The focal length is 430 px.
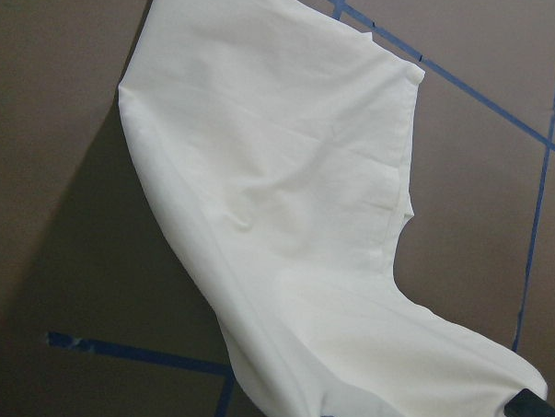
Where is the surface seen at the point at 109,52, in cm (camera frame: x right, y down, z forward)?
(-14.2, -13.2, 36.3)

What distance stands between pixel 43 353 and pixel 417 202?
0.410 m

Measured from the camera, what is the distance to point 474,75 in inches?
22.35

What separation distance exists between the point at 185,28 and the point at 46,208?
0.644 ft

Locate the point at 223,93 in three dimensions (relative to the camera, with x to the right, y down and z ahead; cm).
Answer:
(-5.0, -10.6, 39.6)

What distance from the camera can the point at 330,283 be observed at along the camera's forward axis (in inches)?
17.20

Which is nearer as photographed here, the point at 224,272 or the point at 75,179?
the point at 224,272

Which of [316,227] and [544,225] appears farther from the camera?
[544,225]

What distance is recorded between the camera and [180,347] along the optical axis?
379mm

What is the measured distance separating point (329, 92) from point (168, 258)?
0.780 ft

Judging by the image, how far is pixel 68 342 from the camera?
0.339 meters

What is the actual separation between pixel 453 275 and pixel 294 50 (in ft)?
1.096

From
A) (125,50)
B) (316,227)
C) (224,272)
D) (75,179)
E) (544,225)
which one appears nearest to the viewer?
(224,272)

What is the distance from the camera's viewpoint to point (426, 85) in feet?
1.725

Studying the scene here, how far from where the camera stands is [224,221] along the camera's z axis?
0.384 metres

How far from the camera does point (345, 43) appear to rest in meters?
0.465

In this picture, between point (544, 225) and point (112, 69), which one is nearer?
point (112, 69)

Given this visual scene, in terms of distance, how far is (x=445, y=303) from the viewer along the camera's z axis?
0.527 meters

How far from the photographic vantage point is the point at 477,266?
1.821 ft

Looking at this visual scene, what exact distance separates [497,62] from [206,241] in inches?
19.78

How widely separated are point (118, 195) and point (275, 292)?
161mm

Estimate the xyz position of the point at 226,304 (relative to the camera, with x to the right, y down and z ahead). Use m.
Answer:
(-0.036, 0.068, 0.304)

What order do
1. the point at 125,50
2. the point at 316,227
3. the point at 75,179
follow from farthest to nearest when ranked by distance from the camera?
the point at 316,227
the point at 125,50
the point at 75,179
